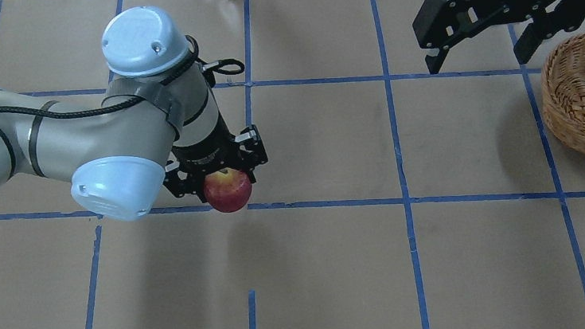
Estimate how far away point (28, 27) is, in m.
1.067
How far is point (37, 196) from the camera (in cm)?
91.2
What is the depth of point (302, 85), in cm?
97.8
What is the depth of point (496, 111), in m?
0.935
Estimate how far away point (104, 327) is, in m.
0.818
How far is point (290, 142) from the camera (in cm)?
93.1
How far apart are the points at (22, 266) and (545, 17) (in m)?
0.757
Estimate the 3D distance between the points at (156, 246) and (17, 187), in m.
0.261
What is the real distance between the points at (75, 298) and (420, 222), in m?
0.539
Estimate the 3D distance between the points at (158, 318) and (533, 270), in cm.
55.7
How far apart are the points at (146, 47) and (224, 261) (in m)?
0.413
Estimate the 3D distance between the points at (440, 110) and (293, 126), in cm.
25.0
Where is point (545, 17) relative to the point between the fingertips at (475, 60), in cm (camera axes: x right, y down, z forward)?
3.1, -1.7, -7.2
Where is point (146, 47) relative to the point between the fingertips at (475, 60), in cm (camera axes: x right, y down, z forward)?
-32.2, 0.4, -5.4
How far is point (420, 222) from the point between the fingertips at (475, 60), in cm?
34.4
